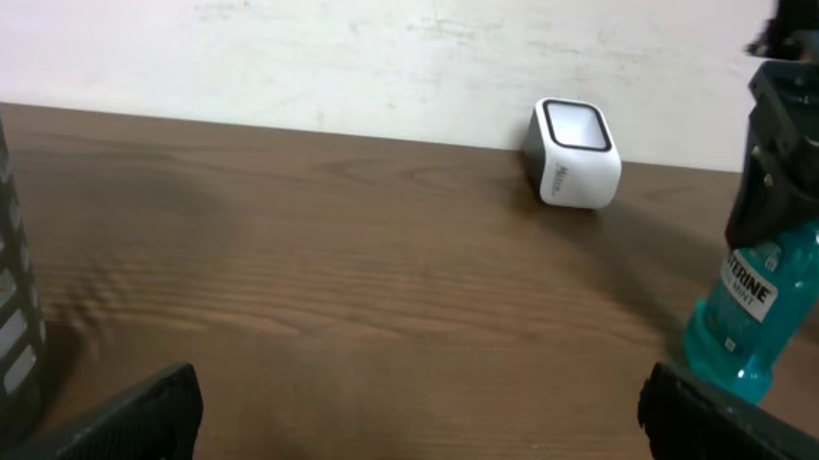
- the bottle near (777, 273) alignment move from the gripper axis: 20.3 cm to the right and 6.5 cm down
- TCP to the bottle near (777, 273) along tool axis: 14.8 cm
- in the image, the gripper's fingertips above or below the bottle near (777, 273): below
